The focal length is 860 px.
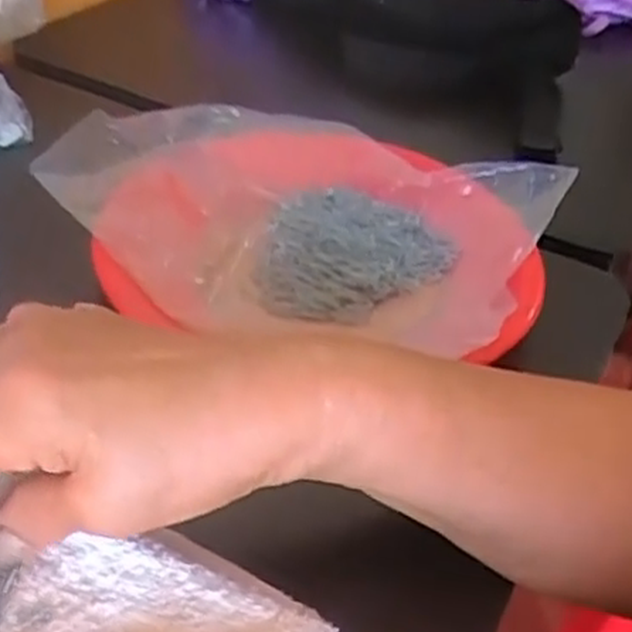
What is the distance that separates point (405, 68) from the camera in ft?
2.243

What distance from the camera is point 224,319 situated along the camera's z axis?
1.425 ft

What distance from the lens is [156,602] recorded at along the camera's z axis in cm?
29.0

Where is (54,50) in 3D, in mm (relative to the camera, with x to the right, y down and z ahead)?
(-228, -231, 769)

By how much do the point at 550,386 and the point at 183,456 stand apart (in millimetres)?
153

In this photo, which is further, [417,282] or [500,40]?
[500,40]

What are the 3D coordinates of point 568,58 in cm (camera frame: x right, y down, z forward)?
(20.8, -21.0, 72.0)

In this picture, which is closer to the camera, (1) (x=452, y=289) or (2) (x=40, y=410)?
(2) (x=40, y=410)

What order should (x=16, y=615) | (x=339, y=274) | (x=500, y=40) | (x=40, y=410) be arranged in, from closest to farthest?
(x=40, y=410)
(x=16, y=615)
(x=339, y=274)
(x=500, y=40)

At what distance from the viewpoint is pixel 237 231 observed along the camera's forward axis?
0.484 meters

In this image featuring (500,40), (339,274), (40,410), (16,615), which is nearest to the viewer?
(40,410)

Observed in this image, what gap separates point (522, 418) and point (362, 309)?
6.14 inches

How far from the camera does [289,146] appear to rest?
1.790 ft

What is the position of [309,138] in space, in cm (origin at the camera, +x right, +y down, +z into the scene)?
(-0.4, -11.2, 55.3)

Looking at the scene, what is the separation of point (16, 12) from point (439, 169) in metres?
0.288

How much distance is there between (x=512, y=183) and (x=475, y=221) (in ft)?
0.110

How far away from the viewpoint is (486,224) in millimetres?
500

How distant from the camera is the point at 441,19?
679mm

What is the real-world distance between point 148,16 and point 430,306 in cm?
44.5

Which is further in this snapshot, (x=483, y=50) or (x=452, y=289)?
(x=483, y=50)

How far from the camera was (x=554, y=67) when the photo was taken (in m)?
0.720

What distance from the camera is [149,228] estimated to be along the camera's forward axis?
0.450 meters

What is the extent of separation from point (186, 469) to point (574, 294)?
33.2 centimetres
